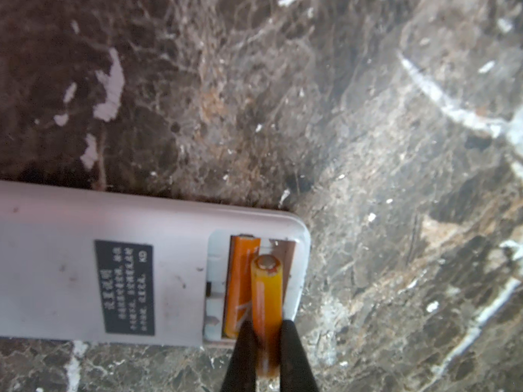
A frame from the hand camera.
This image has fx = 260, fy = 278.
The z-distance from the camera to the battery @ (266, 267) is 7.9 cm.
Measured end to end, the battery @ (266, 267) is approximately 4.2 cm.
